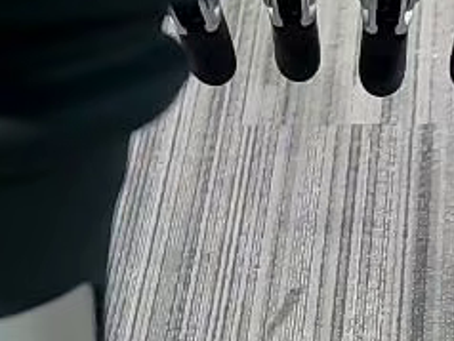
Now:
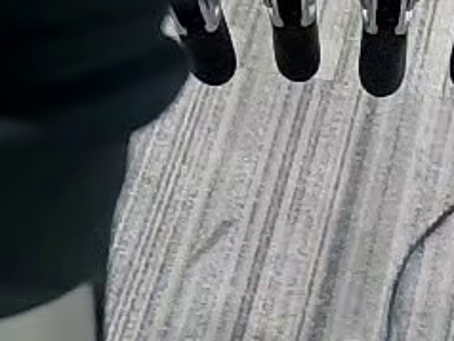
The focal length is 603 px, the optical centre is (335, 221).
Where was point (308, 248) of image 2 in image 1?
[387, 305]
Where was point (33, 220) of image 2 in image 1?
on the gripper
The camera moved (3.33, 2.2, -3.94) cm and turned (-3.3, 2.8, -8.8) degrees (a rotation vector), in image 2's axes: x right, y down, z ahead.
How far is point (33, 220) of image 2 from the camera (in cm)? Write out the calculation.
Match in image 1: it moves with the camera, so can't triangulate
Estimated depth ≈ 6.7 cm
